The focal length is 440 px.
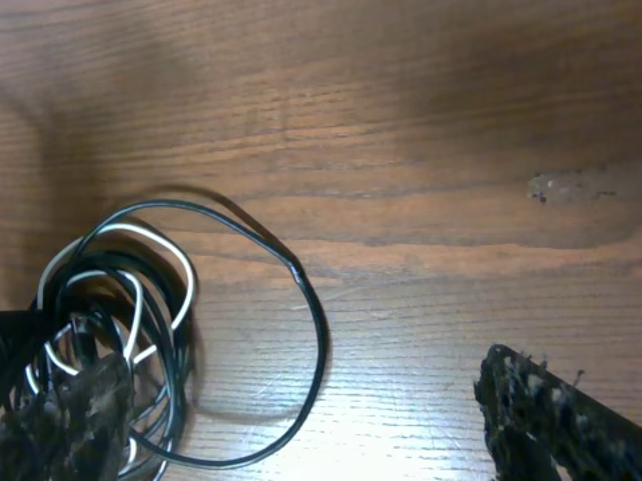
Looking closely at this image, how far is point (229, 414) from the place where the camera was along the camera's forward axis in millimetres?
259

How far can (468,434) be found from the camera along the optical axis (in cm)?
22.6

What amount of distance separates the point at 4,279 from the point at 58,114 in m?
0.128

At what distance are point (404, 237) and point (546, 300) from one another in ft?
0.246

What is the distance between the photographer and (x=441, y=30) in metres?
0.235

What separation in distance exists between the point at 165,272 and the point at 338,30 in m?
0.180

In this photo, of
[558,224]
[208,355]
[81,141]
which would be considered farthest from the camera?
[81,141]

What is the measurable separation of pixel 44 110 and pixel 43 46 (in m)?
0.048

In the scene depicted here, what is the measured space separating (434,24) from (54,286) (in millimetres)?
281

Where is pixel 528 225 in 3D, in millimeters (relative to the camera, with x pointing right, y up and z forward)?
(103, 7, 222)

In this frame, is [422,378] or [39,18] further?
[39,18]

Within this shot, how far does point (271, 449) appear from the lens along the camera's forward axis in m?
0.249

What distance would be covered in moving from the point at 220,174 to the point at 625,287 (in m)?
0.221

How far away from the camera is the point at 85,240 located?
0.904 ft

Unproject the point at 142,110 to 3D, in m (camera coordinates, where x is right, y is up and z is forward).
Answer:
(-0.118, 0.086, 0.281)

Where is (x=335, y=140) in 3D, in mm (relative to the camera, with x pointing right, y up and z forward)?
(8, 57, 248)

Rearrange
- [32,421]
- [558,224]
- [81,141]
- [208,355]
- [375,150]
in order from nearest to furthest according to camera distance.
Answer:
[32,421]
[558,224]
[375,150]
[208,355]
[81,141]

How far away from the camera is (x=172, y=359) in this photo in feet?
0.839

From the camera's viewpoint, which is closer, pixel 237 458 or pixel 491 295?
pixel 491 295

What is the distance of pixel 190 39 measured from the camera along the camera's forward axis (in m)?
0.273

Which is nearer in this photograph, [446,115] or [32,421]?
[32,421]

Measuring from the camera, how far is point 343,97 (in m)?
0.247

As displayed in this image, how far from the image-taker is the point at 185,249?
0.885 feet
